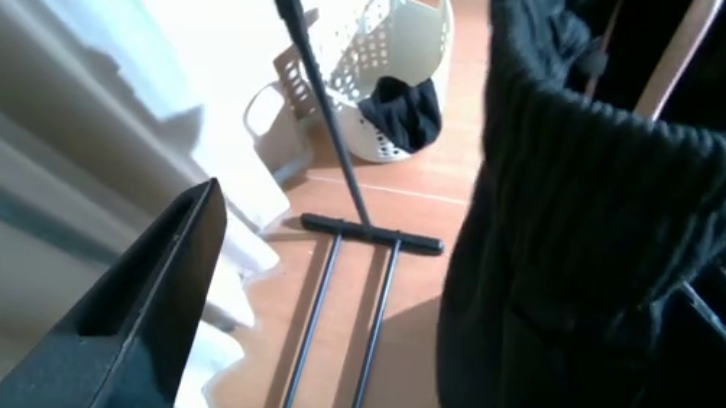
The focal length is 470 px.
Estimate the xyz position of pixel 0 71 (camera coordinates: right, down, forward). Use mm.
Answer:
(-425, -155, 559)

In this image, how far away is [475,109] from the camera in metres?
1.442

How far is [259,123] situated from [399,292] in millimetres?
566

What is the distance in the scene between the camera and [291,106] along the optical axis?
127.4 centimetres

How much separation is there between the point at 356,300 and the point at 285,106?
0.539 meters

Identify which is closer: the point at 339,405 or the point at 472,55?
the point at 339,405

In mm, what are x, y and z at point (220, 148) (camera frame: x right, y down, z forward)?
(-302, -118, 1009)

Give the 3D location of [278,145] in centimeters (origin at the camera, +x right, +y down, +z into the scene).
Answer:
(-23.7, -16.3, 132.8)

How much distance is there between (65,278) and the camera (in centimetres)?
65.4

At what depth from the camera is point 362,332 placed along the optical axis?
46.86 inches

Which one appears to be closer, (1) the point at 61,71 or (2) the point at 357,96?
(1) the point at 61,71

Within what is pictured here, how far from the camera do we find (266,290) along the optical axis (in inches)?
50.32

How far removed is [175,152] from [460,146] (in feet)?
2.672

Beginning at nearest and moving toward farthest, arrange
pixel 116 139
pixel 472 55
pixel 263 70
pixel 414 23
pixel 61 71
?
pixel 61 71, pixel 116 139, pixel 263 70, pixel 414 23, pixel 472 55

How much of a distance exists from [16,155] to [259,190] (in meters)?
0.696

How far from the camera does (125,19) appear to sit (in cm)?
68.6

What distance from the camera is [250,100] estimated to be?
1145mm

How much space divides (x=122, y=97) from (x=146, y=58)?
0.073 metres

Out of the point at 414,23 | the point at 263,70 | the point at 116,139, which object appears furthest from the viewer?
the point at 414,23

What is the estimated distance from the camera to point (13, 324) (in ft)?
2.117

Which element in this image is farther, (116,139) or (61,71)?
(116,139)

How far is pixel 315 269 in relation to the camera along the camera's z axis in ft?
4.210

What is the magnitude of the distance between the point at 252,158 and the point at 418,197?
48.3 centimetres
